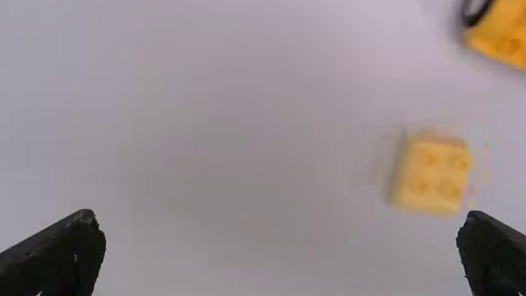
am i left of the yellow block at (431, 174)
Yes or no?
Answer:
yes
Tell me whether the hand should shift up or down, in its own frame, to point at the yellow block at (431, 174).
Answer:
down
